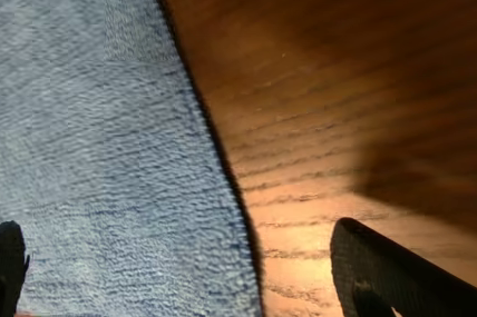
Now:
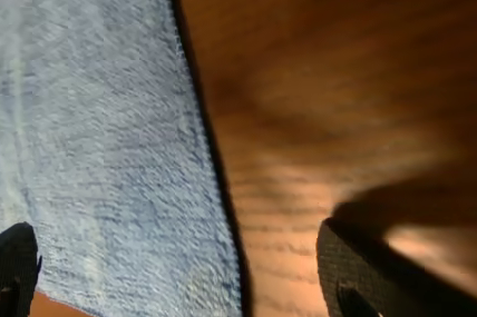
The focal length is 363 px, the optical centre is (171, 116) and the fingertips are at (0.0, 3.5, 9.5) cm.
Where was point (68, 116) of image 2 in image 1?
[44, 118]
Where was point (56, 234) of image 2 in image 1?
[37, 246]
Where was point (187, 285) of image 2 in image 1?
[194, 257]
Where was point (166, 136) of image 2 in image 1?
[159, 117]
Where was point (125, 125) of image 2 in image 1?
[112, 115]
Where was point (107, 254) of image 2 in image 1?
[103, 249]
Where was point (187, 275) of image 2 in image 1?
[194, 247]
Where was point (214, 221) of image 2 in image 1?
[217, 189]
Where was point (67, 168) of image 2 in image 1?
[46, 173]
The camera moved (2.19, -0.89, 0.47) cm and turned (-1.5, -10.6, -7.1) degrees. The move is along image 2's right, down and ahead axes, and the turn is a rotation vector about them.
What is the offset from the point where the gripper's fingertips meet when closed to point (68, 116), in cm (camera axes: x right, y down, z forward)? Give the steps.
Same point in image 1: (44, 118)
Lens distortion: small
Corrected for the turn = (44, 118) rotated by (1.5, 10.6, 7.1) degrees = (117, 98)
Parallax in x = 117 − 68 = 49 px
Pixels from centre = 117 − 171 = -54 px
Depth = (focal length × move right − pixels from centre × move ahead) / parallax = (363 × 2.19 − (-54) × 0.47) / 49 = (794.97 − (-25.38)) / 49 = 820.35 / 49 = 16.7 cm
Right of the camera = (x − centre x) × depth / focal length = (68 − 171) × 16.7 / 363 = -4.7 cm
Down from the camera = (y − centre y) × depth / focal length = (116 − 116) × 16.7 / 363 = 0.0 cm
Offset = (right, down, depth) − fingertips = (-4.7, 0.0, 16.7) − (0.0, 3.5, 9.5) = (-4.7, -3.5, 7.2) cm
Would closing now pinch that exact spot? no
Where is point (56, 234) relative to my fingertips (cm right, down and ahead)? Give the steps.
Same point in image 1: (37, 246)
Lens distortion: small
Corrected for the turn = (37, 246) rotated by (1.5, 10.6, 7.1) degrees = (97, 217)
Parallax in x = 97 − 56 = 41 px
Pixels from centre = 97 − 171 = -74 px
Depth = (focal length × move right − pixels from centre × move ahead) / parallax = (363 × 2.19 − (-74) × 0.47) / 41 = (794.97 − (-34.78)) / 41 = 829.75 / 41 = 20.2 cm
Right of the camera = (x − centre x) × depth / focal length = (56 − 171) × 20.2 / 363 = -6.4 cm
Down from the camera = (y − centre y) × depth / focal length = (234 − 116) × 20.2 / 363 = 6.6 cm
Offset = (right, down, depth) − fingertips = (-6.4, 6.6, 20.2) − (0.0, 3.5, 9.5) = (-6.4, 3.1, 10.7) cm
Would closing now pinch that exact spot? no
